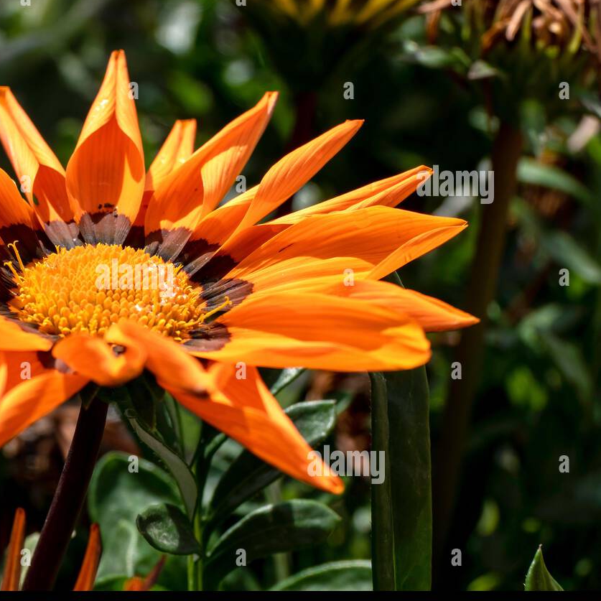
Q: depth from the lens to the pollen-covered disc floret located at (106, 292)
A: 6.5 inches
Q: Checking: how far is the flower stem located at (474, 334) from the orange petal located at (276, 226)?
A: 2.2 inches
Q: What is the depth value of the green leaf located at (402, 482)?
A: 6.5 inches
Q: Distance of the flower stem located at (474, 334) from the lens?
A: 8.5 inches
